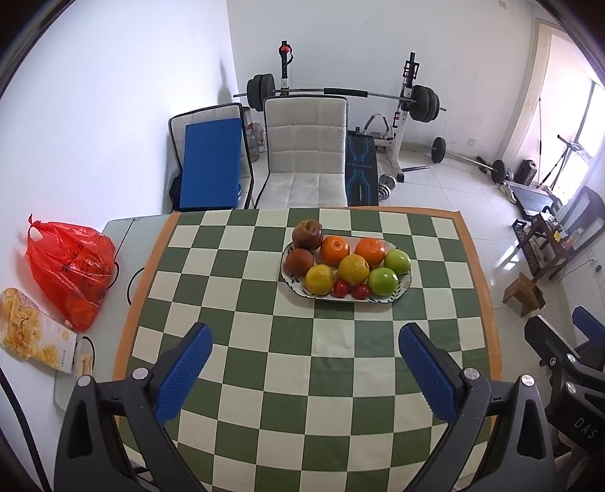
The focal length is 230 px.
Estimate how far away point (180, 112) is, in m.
0.994
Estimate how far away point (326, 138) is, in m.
1.038
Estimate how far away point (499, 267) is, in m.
1.325
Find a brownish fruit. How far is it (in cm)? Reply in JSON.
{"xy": [299, 262], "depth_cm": 45.5}
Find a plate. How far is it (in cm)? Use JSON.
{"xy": [295, 282], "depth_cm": 46.9}
